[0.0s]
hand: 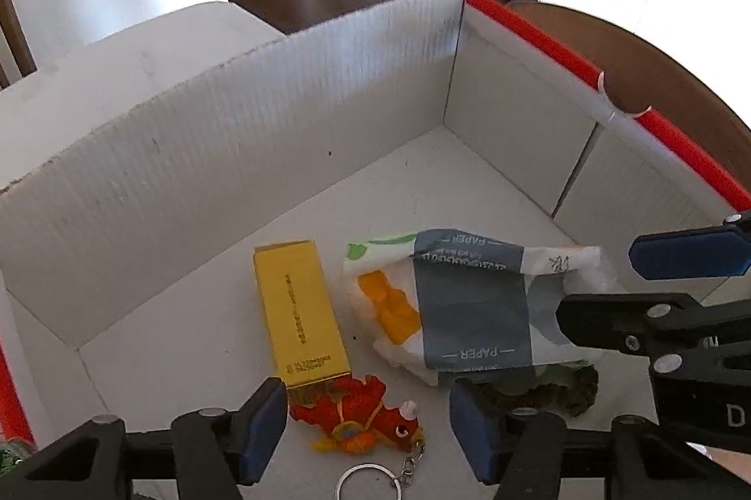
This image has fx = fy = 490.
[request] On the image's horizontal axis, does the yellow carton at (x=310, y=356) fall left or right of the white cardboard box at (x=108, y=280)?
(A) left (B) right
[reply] (B)
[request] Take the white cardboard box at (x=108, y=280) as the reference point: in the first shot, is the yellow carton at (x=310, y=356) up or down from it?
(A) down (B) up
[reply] (A)
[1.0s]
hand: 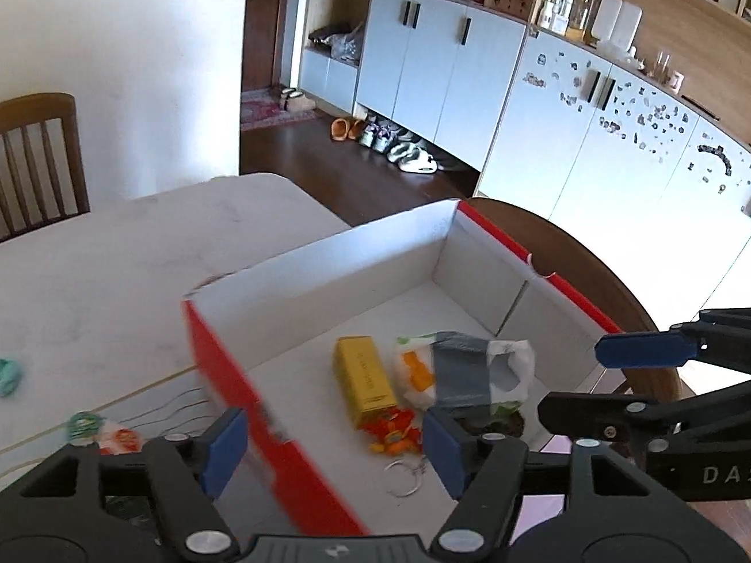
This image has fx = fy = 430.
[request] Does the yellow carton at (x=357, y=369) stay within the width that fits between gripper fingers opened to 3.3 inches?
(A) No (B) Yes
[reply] (B)
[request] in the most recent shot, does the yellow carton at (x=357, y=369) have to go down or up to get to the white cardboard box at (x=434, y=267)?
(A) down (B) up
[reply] (B)
